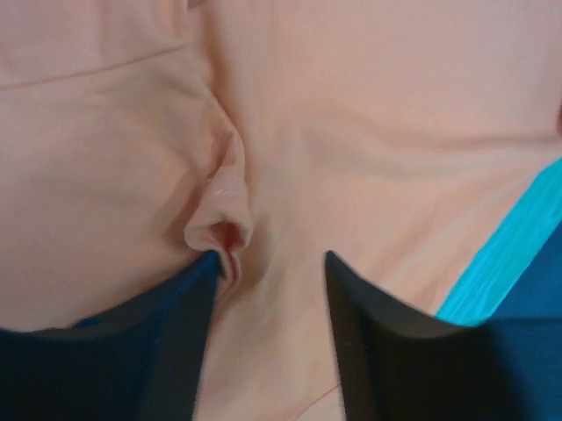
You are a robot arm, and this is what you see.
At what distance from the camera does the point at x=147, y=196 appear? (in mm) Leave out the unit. 143
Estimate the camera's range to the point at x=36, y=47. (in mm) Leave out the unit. 113
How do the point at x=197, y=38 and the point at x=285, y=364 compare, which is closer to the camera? point at x=197, y=38
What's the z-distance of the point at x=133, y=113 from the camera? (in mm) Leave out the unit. 134
